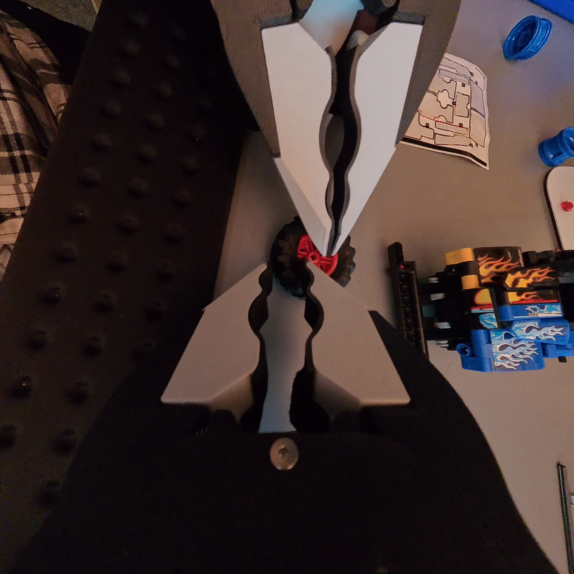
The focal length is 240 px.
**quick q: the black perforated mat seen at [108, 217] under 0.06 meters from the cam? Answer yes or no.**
No

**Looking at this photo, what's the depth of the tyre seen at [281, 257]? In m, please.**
0.146

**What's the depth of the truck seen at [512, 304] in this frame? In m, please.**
0.131

